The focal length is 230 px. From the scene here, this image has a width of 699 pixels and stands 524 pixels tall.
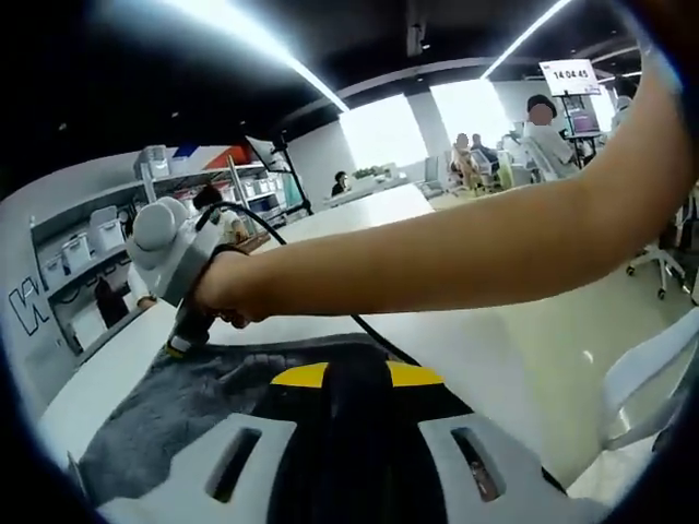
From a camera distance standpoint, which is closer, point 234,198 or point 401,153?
point 234,198

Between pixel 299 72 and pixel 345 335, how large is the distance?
131.30 inches

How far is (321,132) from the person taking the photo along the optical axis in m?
4.762

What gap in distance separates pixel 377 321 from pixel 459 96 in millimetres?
5774

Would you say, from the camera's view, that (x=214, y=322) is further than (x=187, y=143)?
No

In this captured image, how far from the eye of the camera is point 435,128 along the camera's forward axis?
14.436 ft

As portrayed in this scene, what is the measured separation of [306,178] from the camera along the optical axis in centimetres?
512.8

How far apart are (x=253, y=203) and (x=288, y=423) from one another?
4051 millimetres

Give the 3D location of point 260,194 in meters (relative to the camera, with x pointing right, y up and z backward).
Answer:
(-1.530, 1.094, -3.467)

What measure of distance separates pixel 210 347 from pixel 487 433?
0.282 metres

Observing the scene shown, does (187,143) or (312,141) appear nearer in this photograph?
(187,143)

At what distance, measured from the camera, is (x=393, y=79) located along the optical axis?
380.7 centimetres

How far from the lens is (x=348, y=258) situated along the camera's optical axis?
0.125 m

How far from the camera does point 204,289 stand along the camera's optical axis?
15.1 centimetres

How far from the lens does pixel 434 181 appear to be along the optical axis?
124.00 inches

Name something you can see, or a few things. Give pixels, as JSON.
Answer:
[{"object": "white chair", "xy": [644, 382]}]

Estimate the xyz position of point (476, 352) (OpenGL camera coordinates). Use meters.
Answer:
(0.077, -0.057, -0.124)

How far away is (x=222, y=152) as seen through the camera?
138.36 inches
